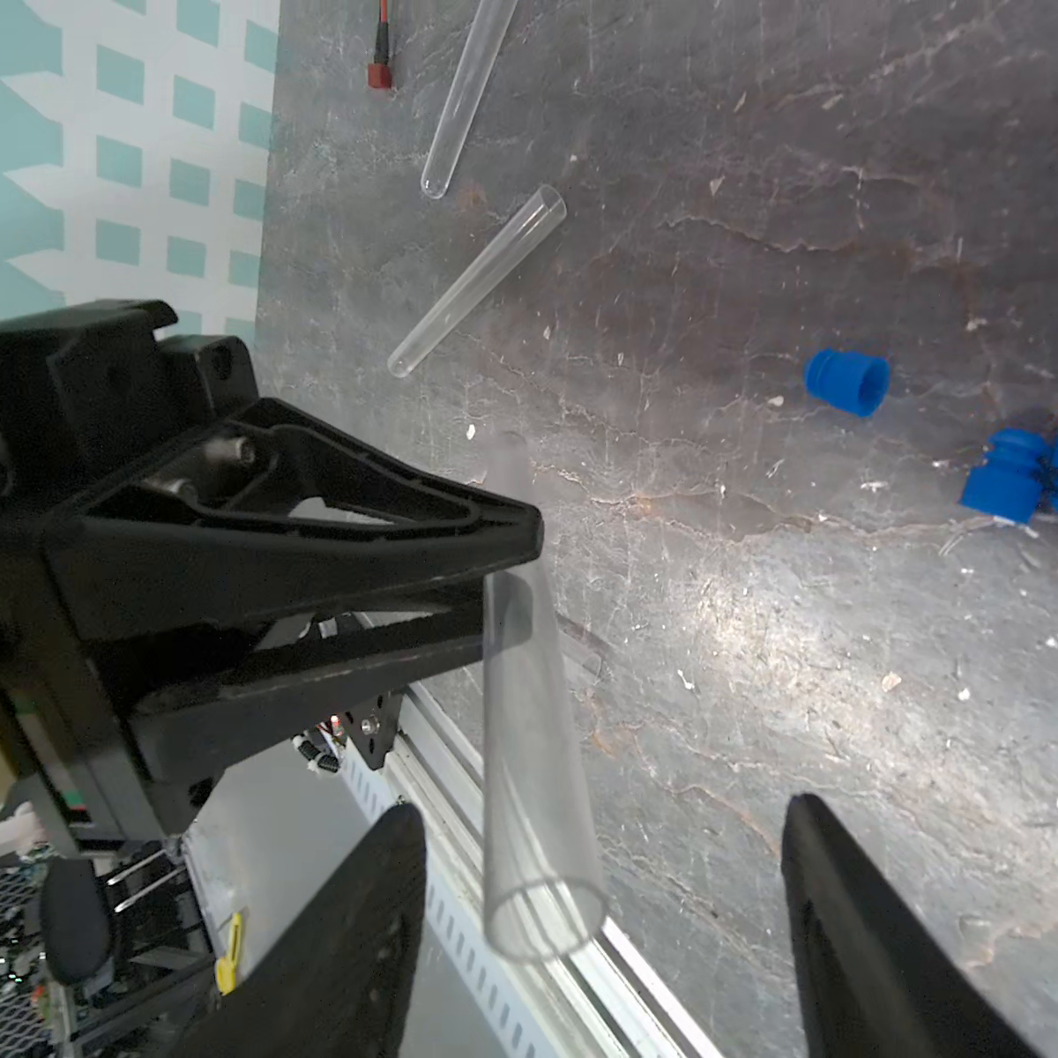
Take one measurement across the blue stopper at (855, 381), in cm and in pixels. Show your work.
Physical size ≈ 2.3 cm
Edges: (807, 365), (886, 392)
Size in the image = √((886 − 807)² + (392 − 365)²) = 83 px
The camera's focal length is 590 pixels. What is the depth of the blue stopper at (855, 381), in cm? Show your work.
Distance from the camera = focal length × physical size / size in the image = 590 × 2.3 / 83 = 16.3 cm
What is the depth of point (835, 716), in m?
0.190
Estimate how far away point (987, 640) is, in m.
0.161
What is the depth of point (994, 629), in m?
0.159
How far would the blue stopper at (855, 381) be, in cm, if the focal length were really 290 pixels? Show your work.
Distance from the camera = focal length × physical size / size in the image = 290 × 2.3 / 83 = 8.0 cm
